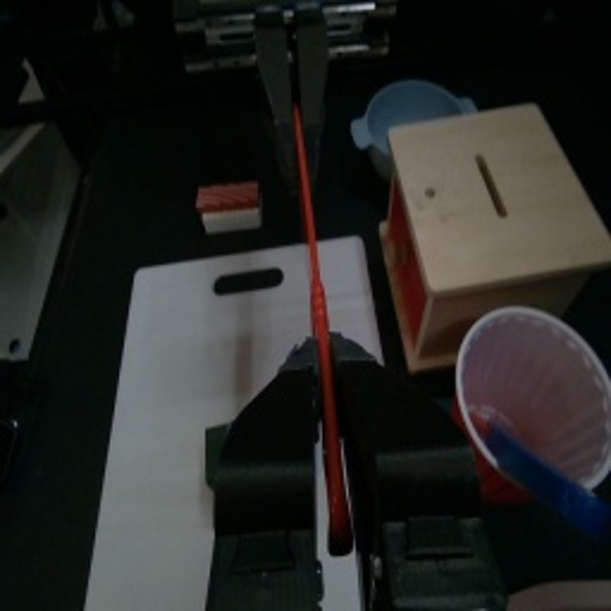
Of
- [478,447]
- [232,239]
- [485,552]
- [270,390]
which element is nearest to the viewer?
[485,552]

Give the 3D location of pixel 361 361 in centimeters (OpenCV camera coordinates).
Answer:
(1.6, 1.2, 11.2)

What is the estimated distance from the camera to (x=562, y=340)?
0.26m

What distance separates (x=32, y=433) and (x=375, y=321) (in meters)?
0.36

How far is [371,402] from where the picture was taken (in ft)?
0.30

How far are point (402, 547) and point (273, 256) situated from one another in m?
0.39

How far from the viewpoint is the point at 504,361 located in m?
0.29

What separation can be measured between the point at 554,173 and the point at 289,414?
33.8 centimetres

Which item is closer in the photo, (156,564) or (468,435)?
(468,435)

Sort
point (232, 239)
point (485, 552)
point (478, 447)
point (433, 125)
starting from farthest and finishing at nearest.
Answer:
point (232, 239) → point (433, 125) → point (478, 447) → point (485, 552)

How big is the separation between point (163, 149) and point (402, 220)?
372 mm

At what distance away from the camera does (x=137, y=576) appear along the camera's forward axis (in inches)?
12.10

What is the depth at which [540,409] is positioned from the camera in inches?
11.61

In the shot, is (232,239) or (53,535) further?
(232,239)

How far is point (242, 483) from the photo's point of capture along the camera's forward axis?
2.77 inches

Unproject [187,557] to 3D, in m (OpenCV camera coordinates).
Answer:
(-0.101, 0.158, 0.311)

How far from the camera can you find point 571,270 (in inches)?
11.09

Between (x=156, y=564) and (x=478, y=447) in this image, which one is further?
(x=156, y=564)

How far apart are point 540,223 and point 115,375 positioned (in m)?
0.41

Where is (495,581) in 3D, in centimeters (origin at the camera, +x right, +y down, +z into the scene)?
(3.3, 3.6, 6.5)

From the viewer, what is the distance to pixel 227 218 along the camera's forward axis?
0.45 meters

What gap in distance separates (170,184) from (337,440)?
472 millimetres

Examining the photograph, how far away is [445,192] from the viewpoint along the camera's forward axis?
320 mm
